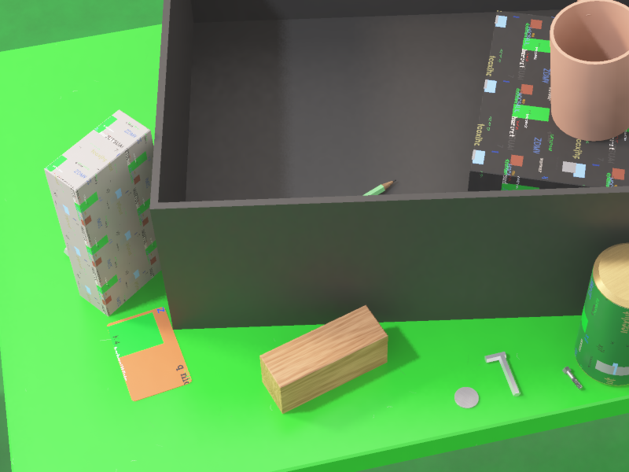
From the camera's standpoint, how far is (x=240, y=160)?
4.241 ft

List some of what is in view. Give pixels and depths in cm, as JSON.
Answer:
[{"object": "block", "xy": [324, 359], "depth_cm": 110.1}, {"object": "hex key", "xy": [505, 370], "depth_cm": 113.3}]

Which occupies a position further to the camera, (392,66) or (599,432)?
(599,432)

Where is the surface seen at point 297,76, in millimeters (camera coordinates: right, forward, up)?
(-17, 1361, 164)

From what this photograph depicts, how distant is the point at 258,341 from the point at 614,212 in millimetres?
329

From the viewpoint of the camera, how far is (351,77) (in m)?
1.359

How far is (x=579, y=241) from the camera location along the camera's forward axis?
1088mm

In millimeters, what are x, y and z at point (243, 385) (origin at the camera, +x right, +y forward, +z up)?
(-61, 1138, -129)

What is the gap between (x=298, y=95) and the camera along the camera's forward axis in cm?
134.5

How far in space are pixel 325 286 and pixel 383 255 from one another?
65mm

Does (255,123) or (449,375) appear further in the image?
(255,123)

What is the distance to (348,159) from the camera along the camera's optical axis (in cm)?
129.0

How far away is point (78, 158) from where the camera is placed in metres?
1.066

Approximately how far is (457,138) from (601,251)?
0.250 metres

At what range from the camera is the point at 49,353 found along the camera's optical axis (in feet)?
3.814

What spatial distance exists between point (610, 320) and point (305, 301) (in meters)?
0.261

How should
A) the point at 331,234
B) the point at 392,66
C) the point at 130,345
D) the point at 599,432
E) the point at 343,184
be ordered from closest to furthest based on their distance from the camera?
the point at 331,234, the point at 130,345, the point at 343,184, the point at 392,66, the point at 599,432

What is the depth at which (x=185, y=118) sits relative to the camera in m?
1.294
